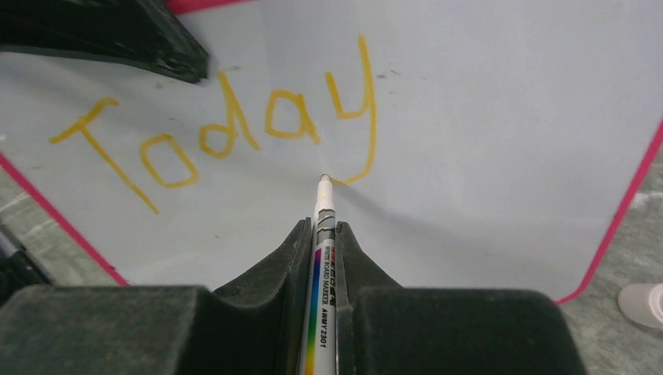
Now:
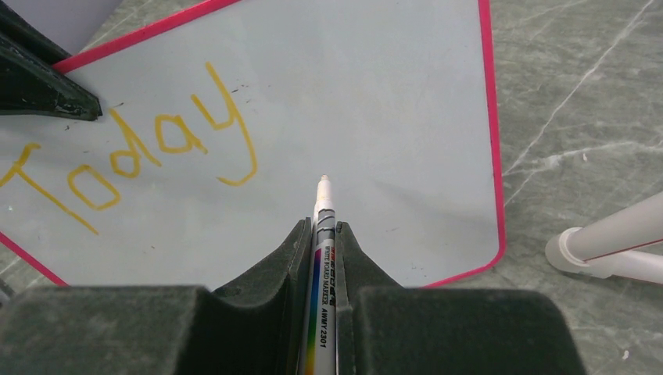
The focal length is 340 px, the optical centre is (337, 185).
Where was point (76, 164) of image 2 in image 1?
[155, 131]
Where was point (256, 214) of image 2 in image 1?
[347, 219]
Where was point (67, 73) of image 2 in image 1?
[181, 17]
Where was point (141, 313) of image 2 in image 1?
on the gripper
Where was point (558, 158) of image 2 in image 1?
[644, 197]
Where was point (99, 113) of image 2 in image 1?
[204, 75]
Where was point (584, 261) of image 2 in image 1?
out of view
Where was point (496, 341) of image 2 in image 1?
on the gripper
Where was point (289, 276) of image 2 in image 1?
on the gripper
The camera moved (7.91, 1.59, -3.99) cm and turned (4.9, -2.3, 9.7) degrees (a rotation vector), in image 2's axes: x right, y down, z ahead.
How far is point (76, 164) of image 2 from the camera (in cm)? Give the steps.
In image 1: (155, 131)
Lens distortion: small
Without the rotation = (155, 131) rotated by (-4.9, 2.3, -9.7) degrees = (169, 190)
Disparity in x = 169 - 76 = 93 px
Pixels from centre = 169 - 337 = -168 px
Depth = (focal length * move right - pixels from centre * move ahead) / disparity = (340 * 7.91 - (-168) * (-3.99)) / 93 = (2689.4 - 670.32) / 93 = 2019.08 / 93 = 21.7 cm
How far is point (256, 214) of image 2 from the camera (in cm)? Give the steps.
In image 1: (347, 219)
Lens distortion: small
Without the rotation = (347, 219) rotated by (-4.9, 2.3, -9.7) degrees = (369, 245)
Disparity in x = 369 - 256 = 113 px
Pixels from centre = 369 - 337 = 32 px
Depth = (focal length * move right - pixels from centre * move ahead) / disparity = (340 * 7.91 - 32 * (-3.99)) / 113 = (2689.4 - (-127.68)) / 113 = 2817.08 / 113 = 24.9 cm
